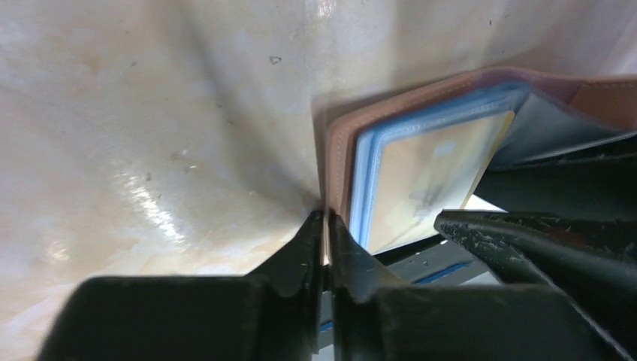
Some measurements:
* **required lateral move for the leather at (602,97):** right
* **the leather at (602,97) along-axis offset from the jaw tips (m):** 0.031
